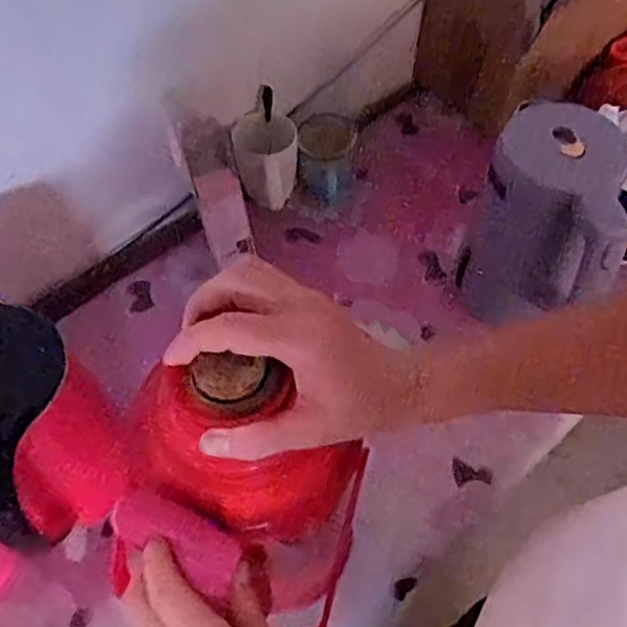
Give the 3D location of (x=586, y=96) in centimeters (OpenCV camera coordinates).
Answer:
(46.3, -36.7, 109.2)

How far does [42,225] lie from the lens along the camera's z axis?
0.784 metres

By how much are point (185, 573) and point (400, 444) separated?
0.377m

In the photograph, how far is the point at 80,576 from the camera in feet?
2.096

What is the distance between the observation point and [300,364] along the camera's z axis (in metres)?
0.359

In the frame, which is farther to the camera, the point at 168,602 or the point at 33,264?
the point at 33,264

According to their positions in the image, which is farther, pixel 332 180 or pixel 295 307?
pixel 332 180

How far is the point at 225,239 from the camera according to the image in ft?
2.700

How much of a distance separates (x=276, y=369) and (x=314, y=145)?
24.50 inches

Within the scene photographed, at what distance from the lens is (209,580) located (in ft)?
1.245

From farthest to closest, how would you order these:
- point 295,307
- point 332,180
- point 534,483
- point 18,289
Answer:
point 332,180
point 18,289
point 534,483
point 295,307

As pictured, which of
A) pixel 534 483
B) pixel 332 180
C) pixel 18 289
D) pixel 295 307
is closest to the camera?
pixel 295 307

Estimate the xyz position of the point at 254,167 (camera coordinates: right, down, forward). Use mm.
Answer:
(-79, -194, 857)

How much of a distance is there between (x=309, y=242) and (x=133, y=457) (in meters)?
0.360

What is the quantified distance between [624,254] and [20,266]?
2.537 ft

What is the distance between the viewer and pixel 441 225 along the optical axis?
3.051 ft

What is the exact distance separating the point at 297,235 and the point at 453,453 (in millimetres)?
348

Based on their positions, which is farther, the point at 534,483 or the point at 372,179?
the point at 372,179

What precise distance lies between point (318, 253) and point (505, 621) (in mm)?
584

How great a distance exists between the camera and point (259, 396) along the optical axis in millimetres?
355

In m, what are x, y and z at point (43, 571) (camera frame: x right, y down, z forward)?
(-0.269, 0.257, 0.641)

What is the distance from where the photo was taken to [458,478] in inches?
27.71

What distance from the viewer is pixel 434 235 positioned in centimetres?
92.7
